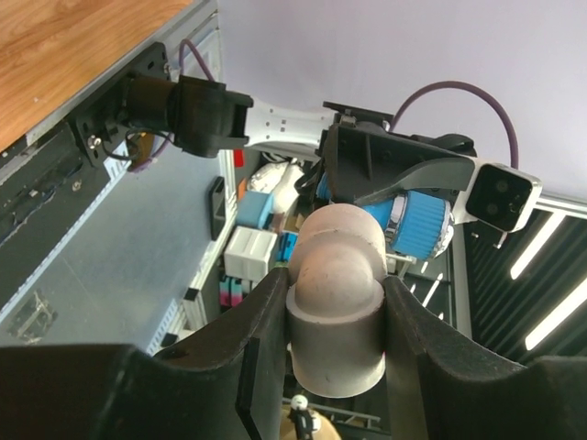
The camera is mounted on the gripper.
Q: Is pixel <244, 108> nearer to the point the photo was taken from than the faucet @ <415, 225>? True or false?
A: false
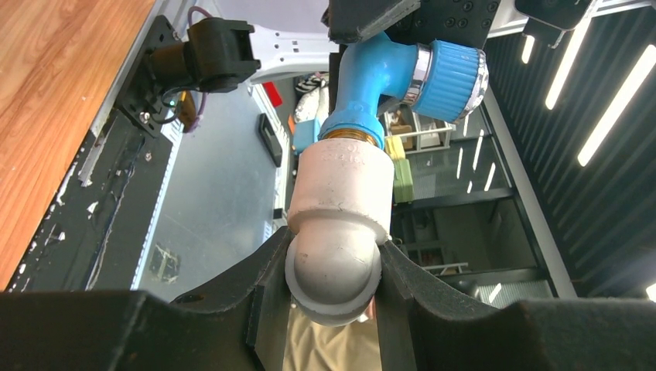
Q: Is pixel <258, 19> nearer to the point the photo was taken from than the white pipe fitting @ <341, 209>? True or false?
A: false
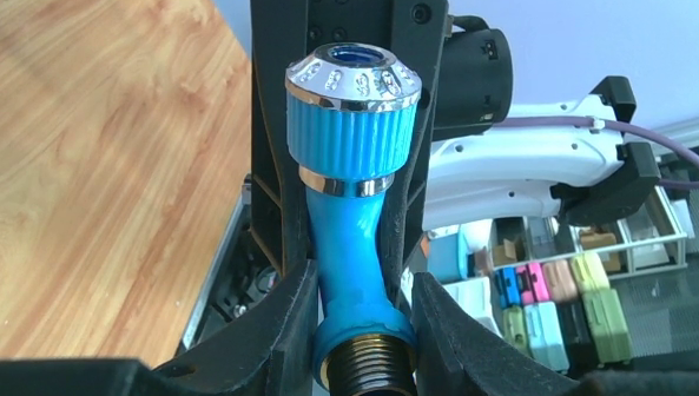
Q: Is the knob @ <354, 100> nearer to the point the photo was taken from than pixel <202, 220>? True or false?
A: true
